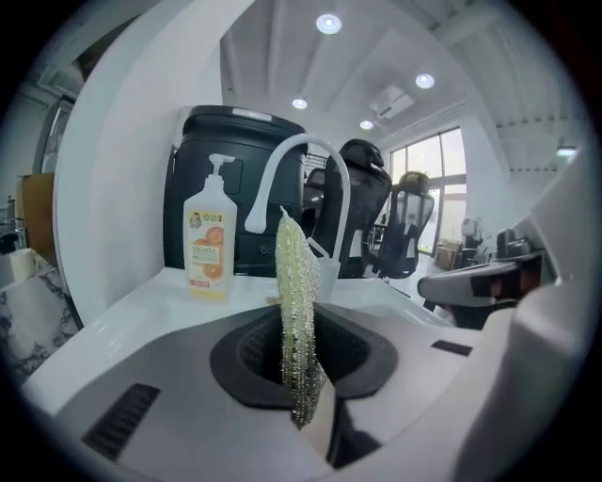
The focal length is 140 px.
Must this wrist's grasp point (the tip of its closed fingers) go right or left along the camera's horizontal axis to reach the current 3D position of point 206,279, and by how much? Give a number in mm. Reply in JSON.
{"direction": "left", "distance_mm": 194}

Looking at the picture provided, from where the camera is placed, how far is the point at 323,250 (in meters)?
0.32

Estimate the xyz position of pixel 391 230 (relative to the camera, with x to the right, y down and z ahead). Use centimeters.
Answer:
(70.3, -5.7, 96.8)

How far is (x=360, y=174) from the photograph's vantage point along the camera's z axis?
2.222 ft

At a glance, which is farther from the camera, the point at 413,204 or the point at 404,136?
the point at 404,136

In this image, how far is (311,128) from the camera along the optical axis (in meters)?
4.50

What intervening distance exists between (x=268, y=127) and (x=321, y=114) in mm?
5822

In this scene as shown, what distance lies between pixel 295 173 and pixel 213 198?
1.291 feet

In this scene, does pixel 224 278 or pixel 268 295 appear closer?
pixel 224 278

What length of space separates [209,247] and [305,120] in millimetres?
5958

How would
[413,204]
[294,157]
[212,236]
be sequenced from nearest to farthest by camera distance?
1. [212,236]
2. [294,157]
3. [413,204]

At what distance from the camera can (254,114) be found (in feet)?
1.18

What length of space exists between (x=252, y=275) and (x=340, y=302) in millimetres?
333

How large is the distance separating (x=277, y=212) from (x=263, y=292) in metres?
0.29

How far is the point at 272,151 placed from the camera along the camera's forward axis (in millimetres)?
471

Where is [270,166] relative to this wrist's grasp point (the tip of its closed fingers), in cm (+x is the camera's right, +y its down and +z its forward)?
(-4.9, -15.5, 7.6)

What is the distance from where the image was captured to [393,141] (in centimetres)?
449.1

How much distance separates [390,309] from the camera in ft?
1.08

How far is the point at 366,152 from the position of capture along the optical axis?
0.65 meters

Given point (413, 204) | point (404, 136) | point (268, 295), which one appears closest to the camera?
point (268, 295)

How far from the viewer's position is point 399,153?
15.589ft

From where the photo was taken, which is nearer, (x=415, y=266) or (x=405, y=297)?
(x=405, y=297)

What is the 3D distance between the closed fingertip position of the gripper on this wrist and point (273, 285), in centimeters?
28.7

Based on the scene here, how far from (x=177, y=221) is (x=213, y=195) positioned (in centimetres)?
30.1

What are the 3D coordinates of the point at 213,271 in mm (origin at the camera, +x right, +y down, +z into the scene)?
(-169, 67, 250)

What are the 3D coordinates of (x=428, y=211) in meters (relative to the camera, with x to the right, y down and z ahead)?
(1.077, -0.219, 0.932)

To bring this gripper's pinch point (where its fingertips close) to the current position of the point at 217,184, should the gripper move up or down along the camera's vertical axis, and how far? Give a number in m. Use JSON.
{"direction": "up", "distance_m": 0.154}
